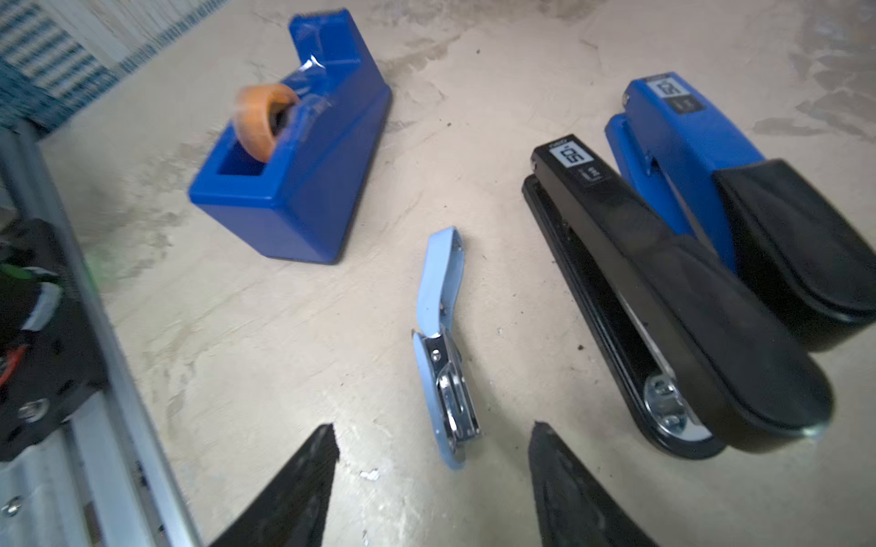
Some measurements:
Is the blue stapler @ (682, 137) on the gripper's right or left side?

right

For alignment with the blue tape dispenser, would you move the gripper left or right?

left

Along the gripper's pointing direction, would the small light-blue stapler @ (440, 293) lie beyond a 4 centimeters advance? Write 1 for yes and 0 for no.

1

Which direction, left or right, aligns the end effector with the black stapler @ (664, 275)?

right

how far till the fingertips are even with the blue stapler @ (682, 137)

9 centimeters

